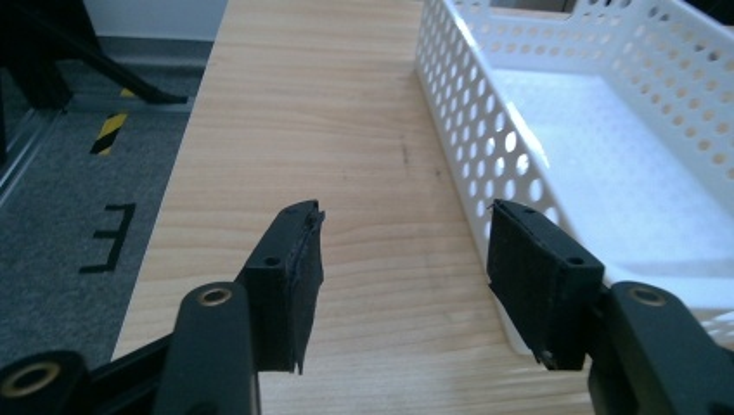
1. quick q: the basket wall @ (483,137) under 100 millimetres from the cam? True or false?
false
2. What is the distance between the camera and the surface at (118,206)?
about 930 millimetres
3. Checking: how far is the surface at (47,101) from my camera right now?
about 1089 millimetres
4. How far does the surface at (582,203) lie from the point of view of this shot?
about 252 millimetres
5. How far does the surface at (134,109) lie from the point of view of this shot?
about 1175 millimetres
